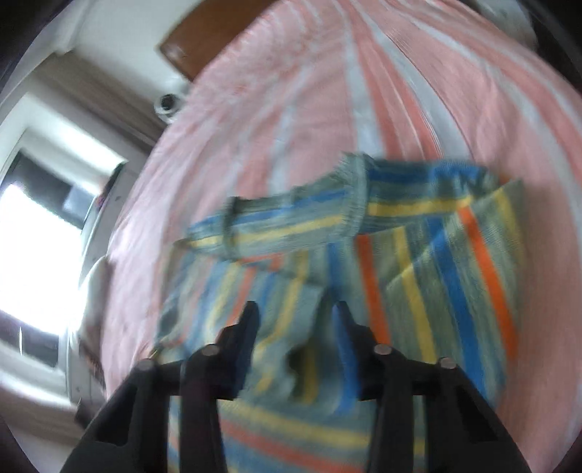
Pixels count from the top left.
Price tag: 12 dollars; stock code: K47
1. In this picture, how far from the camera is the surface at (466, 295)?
Around 10.3 cm
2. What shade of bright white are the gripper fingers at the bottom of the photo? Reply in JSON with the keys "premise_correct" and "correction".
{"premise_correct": false, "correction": "The gripper fingers are black, not white."}
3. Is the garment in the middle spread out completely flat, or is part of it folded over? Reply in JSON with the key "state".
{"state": "partly folded over"}
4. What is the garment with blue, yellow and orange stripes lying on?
It is lying on a pink striped cloth.
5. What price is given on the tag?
12 dollars
